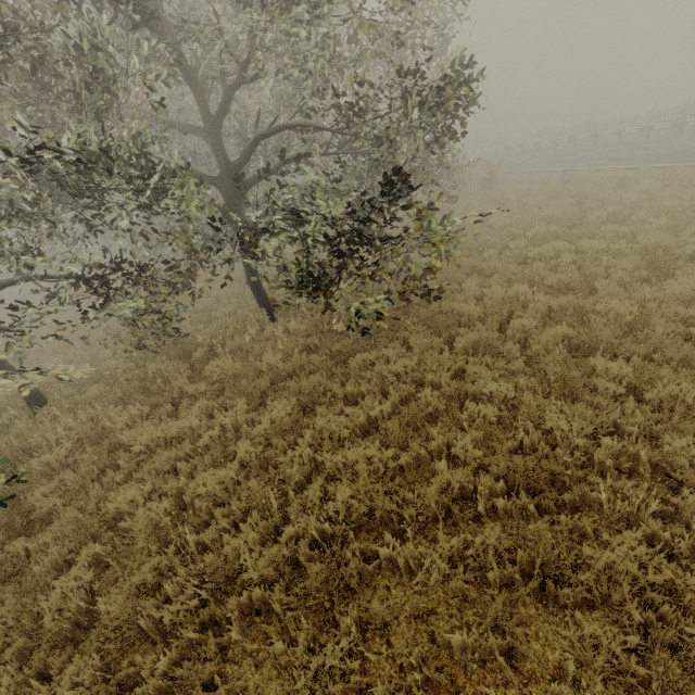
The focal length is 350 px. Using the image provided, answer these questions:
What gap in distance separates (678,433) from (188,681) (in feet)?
20.1

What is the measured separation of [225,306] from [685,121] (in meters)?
28.3

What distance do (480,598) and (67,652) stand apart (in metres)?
4.38

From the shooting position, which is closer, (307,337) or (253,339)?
(307,337)

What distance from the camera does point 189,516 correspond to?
509 centimetres

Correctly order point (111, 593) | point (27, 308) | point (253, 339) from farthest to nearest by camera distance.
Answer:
point (253, 339) → point (27, 308) → point (111, 593)

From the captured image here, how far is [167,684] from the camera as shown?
10.7ft

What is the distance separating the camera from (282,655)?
327 cm

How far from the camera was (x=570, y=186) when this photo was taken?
16109mm

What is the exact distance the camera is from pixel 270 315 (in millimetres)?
10664

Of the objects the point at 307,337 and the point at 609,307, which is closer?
the point at 609,307

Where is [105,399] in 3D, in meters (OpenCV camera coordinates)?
(-5.35, 1.14, 7.69)

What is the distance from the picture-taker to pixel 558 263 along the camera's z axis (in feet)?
31.4

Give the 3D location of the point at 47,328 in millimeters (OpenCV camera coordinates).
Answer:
(-13109, -830, 15172)

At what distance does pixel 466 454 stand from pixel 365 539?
171cm

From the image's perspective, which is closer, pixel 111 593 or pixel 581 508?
pixel 581 508

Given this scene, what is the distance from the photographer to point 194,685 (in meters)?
3.27

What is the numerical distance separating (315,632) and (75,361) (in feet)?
37.6

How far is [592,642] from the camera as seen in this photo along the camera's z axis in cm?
272

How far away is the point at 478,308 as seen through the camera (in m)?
7.59

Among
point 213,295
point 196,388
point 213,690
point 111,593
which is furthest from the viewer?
point 213,295
